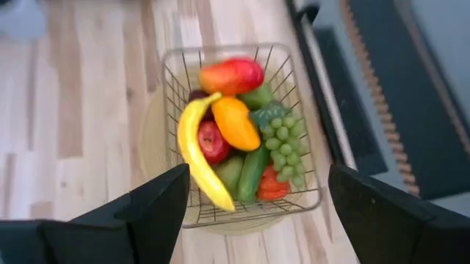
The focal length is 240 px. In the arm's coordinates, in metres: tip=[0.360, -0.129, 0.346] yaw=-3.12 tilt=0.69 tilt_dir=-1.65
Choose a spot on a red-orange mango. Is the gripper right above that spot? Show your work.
Red-orange mango: pixel (231, 75)
Where the gripper would land: (229, 202)
Offset right in the image ≈ -0.001 m
Offset up in the image ≈ 0.196 m
Image right, in the arm's axes = (cos(yaw), sin(yaw)) = (cos(-3.12), sin(-3.12)) = (-1.000, -0.022)
Image up, in the arm's axes = (-sin(yaw), cos(yaw)) = (0.022, -1.000)
Move = offset right × image right + offset up × image up = -0.001 × (-1.000, -0.022) + 0.196 × (0.022, -1.000) = (0.005, -0.196) m
Goal = tip + move = (0.360, -0.129) + (0.005, -0.196) = (0.365, -0.325) m
Length of the move = √(0.005² + (-0.196)²) = 0.196 m
Lined up (within 0.02 m)? 0.196 ≥ 0.02, so no
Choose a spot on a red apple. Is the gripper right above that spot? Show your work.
Red apple: pixel (214, 141)
Where the gripper would land: (229, 202)
Offset right in the image ≈ -0.026 m
Offset up in the image ≈ 0.096 m
Image right, in the arm's axes = (cos(yaw), sin(yaw)) = (cos(-3.12), sin(-3.12)) = (-1.000, -0.022)
Image up, in the arm's axes = (-sin(yaw), cos(yaw)) = (0.022, -1.000)
Move = offset right × image right + offset up × image up = -0.026 × (-1.000, -0.022) + 0.096 × (0.022, -1.000) = (0.028, -0.095) m
Goal = tip + move = (0.360, -0.129) + (0.028, -0.095) = (0.388, -0.224) m
Length of the move = √(0.028² + (-0.095)²) = 0.099 m
Lined up (within 0.02 m)? 0.099 ≥ 0.02, so no
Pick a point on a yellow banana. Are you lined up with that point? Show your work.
Yellow banana: pixel (192, 155)
Where the gripper would land: (229, 202)
Offset right in the image ≈ -0.057 m
Offset up in the image ≈ 0.067 m
Image right, in the arm's axes = (cos(yaw), sin(yaw)) = (cos(-3.12), sin(-3.12)) = (-1.000, -0.022)
Image up, in the arm's axes = (-sin(yaw), cos(yaw)) = (0.022, -1.000)
Move = offset right × image right + offset up × image up = -0.057 × (-1.000, -0.022) + 0.067 × (0.022, -1.000) = (0.058, -0.066) m
Goal = tip + move = (0.360, -0.129) + (0.058, -0.066) = (0.418, -0.195) m
Length of the move = √(0.058² + (-0.066)²) = 0.088 m
Lined up (within 0.02 m)? 0.088 ≥ 0.02, so no
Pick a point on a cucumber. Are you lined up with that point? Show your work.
Cucumber: pixel (253, 172)
Where the gripper would land: (229, 202)
Offset right in the image ≈ 0.036 m
Offset up in the image ≈ 0.043 m
Image right, in the arm's axes = (cos(yaw), sin(yaw)) = (cos(-3.12), sin(-3.12)) = (-1.000, -0.022)
Image up, in the arm's axes = (-sin(yaw), cos(yaw)) = (0.022, -1.000)
Move = offset right × image right + offset up × image up = 0.036 × (-1.000, -0.022) + 0.043 × (0.022, -1.000) = (-0.035, -0.044) m
Goal = tip + move = (0.360, -0.129) + (-0.035, -0.044) = (0.325, -0.173) m
Length of the move = √((-0.035)² + (-0.044)²) = 0.056 m
Lined up (within 0.02 m)? 0.056 ≥ 0.02, so no
